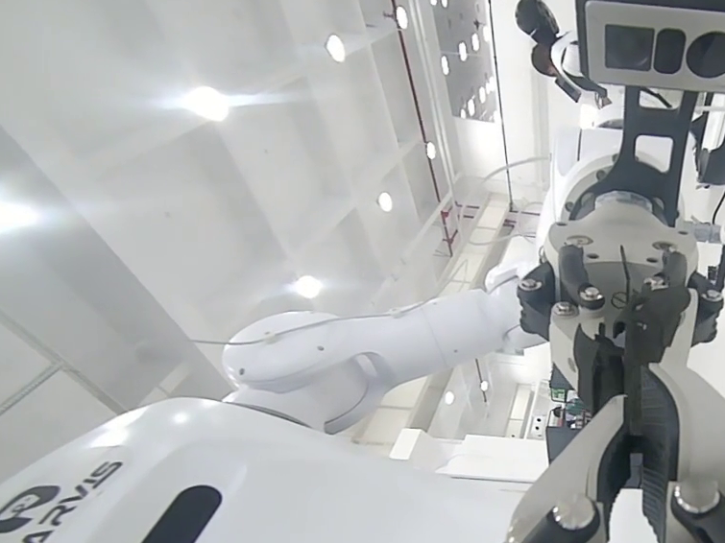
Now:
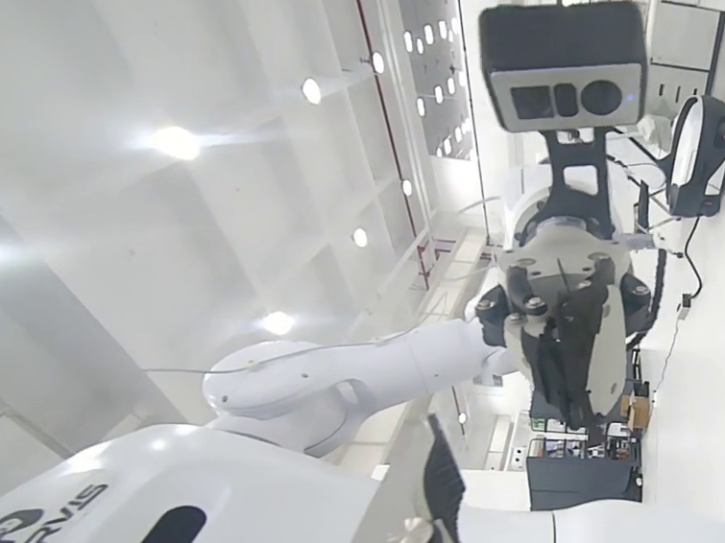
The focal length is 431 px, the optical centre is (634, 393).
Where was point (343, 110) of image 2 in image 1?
[367, 69]
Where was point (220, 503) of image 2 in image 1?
[236, 483]
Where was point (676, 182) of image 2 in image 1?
[706, 147]
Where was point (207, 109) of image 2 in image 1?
[235, 68]
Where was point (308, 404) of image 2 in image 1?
[328, 379]
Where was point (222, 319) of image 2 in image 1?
[254, 283]
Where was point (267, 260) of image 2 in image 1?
[296, 224]
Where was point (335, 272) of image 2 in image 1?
[361, 238]
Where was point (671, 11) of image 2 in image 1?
out of view
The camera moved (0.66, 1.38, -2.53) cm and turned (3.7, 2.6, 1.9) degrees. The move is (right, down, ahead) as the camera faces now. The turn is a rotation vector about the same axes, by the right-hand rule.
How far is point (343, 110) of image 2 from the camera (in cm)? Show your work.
In image 1: (367, 69)
Lens distortion: small
Corrected for the turn = (367, 69) rotated by (-3.7, -2.6, -1.9) degrees = (342, 111)
Parallax in x = 342 − 343 = -1 px, too small to triangulate
Depth by eye ≈ 506.1 cm
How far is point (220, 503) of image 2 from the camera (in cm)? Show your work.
In image 1: (236, 483)
Lens distortion: small
Corrected for the turn = (236, 483) rotated by (-3.7, -2.6, -1.9) degrees = (195, 532)
Parallax in y = 532 − 503 = 29 px
Pixels from centre = 532 − 393 = 139 px
Depth = (focal length × move down − pixels from centre × move ahead) / parallax = (431 × 1.38 − 139 × (-2.53)) / 29 = (594.78 − (-351.67)) / 29 = 946.45 / 29 = 32.6 cm
